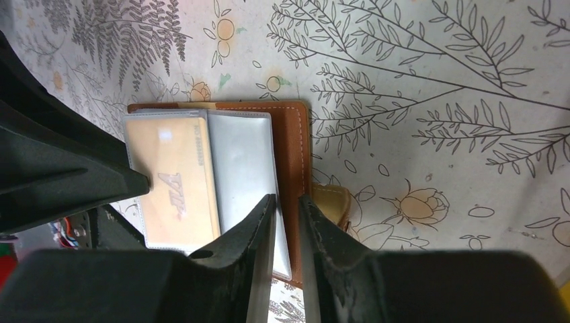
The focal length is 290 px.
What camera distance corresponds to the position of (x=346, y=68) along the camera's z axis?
0.13 meters

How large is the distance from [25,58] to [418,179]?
0.43 m

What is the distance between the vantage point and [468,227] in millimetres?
114

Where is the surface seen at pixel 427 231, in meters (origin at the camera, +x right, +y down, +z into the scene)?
(0.060, 0.029, 0.124)

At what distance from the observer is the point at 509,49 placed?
94 millimetres

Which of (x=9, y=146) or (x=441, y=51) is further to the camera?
(x=9, y=146)

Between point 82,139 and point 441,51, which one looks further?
point 82,139

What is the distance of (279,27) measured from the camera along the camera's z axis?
14.0cm

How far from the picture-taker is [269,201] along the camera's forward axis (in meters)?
0.13

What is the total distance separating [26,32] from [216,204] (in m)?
0.32

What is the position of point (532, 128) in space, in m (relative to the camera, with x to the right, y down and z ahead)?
(0.081, -0.012, 0.096)

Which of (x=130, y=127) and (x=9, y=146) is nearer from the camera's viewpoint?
(x=9, y=146)

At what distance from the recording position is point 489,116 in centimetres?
10.2

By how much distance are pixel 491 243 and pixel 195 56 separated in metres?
0.18

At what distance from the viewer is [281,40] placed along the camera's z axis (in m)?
0.14

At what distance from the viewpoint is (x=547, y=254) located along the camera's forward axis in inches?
4.01

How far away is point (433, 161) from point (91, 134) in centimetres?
20.4
